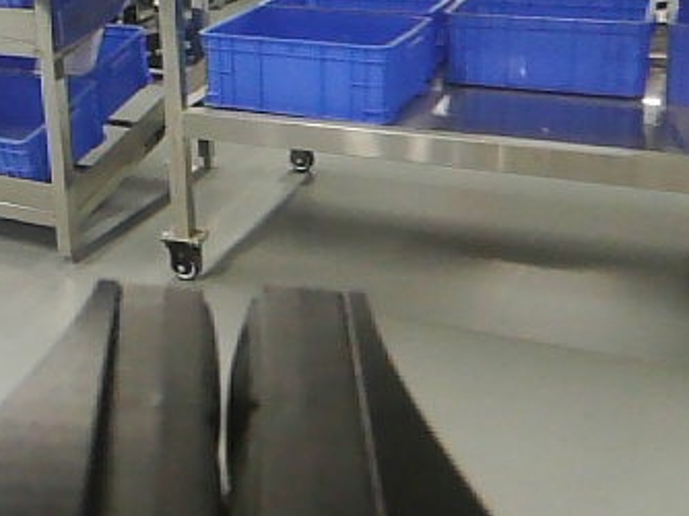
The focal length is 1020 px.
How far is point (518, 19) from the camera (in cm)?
196.5
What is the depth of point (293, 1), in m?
2.315
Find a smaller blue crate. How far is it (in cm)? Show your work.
Position in the image: (535, 42)
Endpoints: (451, 35), (648, 48)
Span in the image = sqrt((648 - 451)**2 + (48 - 35)**2) = 197 px
Real span ~ 36.2 cm
Depth = focal length * real span / span in the image = 1020 * 36.2 / 197 = 187.4 cm
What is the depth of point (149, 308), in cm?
10.8
